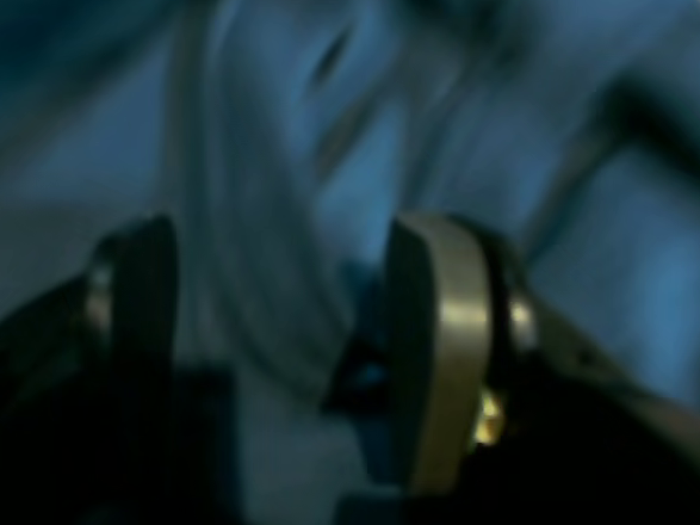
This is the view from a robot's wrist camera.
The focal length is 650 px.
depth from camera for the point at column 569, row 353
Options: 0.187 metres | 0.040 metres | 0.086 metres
0.086 metres
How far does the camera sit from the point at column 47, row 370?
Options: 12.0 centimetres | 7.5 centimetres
7.5 centimetres
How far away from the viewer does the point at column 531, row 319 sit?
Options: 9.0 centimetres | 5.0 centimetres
9.0 centimetres
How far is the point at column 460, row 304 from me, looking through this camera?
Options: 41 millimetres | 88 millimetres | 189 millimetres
88 millimetres
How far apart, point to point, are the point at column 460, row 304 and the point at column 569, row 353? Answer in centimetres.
1.5 centimetres
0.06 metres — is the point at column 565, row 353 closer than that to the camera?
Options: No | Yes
No
